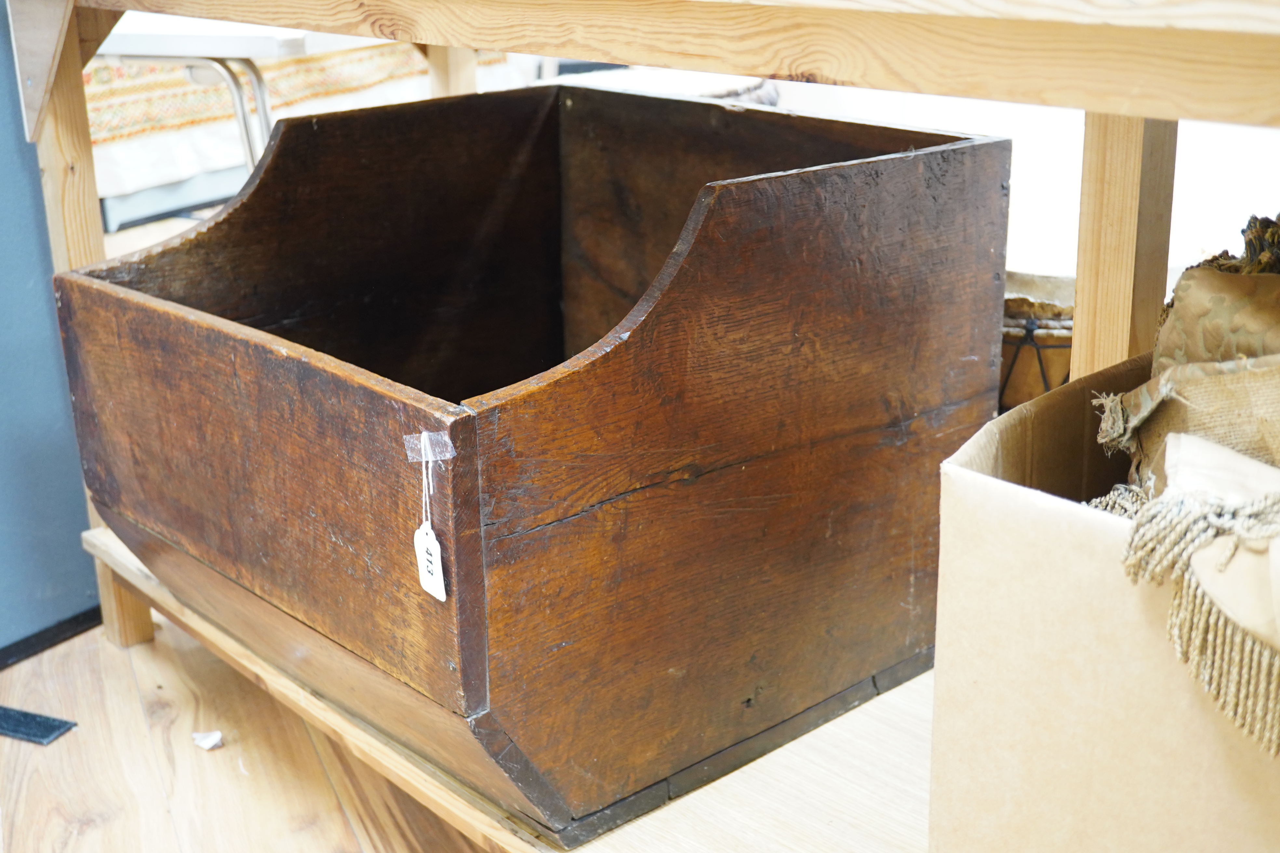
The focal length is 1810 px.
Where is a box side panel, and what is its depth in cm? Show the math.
Position in the image: (741, 471)
Endpoints: (537, 762), (972, 143)
Apparent span = √((972 − 537)² + (762 − 143)²) = 757 px
Actual span ≈ 55.0 cm
Distance = focal length × actual span / apparent span = 1810 × 55.0 / 757 = 131.5 cm
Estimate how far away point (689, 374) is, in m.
1.267
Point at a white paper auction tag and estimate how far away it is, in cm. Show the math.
Position in the image: (425, 533)
Endpoints: (428, 432), (430, 594)
Apparent span = √((430 − 428)² + (594 − 432)²) = 162 px
Actual span ≈ 10.4 cm
Distance = focal length × actual span / apparent span = 1810 × 10.4 / 162 = 116.2 cm
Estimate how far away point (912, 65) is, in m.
1.001
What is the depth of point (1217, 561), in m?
0.959
